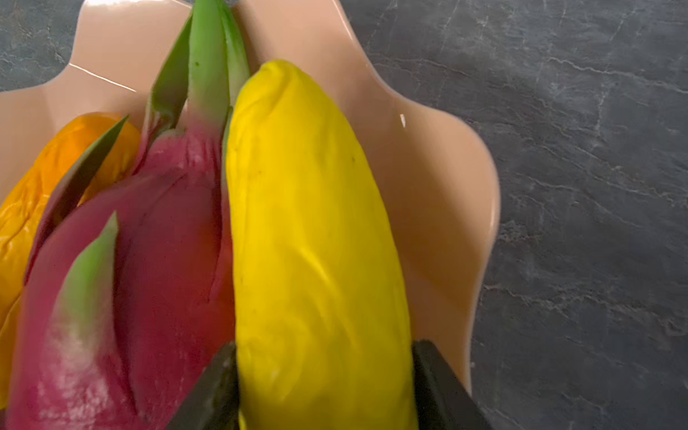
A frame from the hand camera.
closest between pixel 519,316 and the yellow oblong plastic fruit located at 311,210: the yellow oblong plastic fruit located at 311,210
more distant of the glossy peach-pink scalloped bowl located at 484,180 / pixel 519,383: pixel 519,383
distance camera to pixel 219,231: 12.8 cm
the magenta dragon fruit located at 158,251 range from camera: 11.7 cm
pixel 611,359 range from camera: 15.5 cm
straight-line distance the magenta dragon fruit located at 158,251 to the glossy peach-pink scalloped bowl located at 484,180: 9.8 cm
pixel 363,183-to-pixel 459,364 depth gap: 2.3 cm
